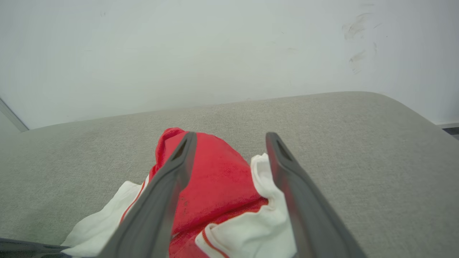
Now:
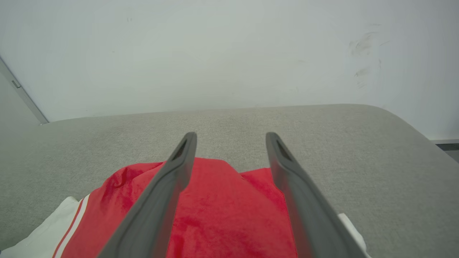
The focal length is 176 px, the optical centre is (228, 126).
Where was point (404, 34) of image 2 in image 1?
[399, 14]
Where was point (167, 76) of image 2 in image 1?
[149, 74]
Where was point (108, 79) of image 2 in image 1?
[87, 80]
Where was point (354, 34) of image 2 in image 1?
[346, 17]
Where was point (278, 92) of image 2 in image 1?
[269, 84]
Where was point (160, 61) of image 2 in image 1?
[140, 57]
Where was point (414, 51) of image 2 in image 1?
[410, 32]
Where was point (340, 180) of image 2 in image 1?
[342, 178]
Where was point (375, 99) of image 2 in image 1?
[371, 86]
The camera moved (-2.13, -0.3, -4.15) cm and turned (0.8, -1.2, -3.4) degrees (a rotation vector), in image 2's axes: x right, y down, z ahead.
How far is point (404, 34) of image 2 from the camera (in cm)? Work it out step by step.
In image 1: (399, 14)
Lens distortion: too large to triangulate
Depth by eye ≈ 50.2 cm
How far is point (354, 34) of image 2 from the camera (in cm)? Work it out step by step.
In image 1: (346, 17)
Lens distortion: small
Without the rotation = (346, 17) rotated by (-0.8, 1.2, 3.4) degrees = (357, 26)
Shift in y = 26 − 34 = -8 px, too small to triangulate
Depth by eye ≈ 52.1 cm
